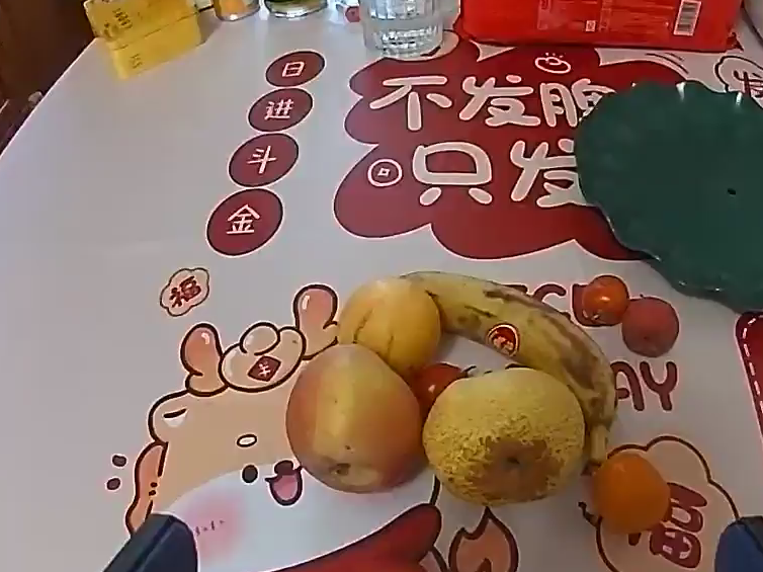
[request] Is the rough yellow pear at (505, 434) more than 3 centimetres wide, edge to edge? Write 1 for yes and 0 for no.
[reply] 1
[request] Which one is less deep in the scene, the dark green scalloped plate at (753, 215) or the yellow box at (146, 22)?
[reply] Looks like the dark green scalloped plate.
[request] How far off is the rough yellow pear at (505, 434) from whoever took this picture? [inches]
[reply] 10.1 inches from the camera.
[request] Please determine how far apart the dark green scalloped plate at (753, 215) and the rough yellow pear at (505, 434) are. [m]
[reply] About 0.281 metres, straight-line.
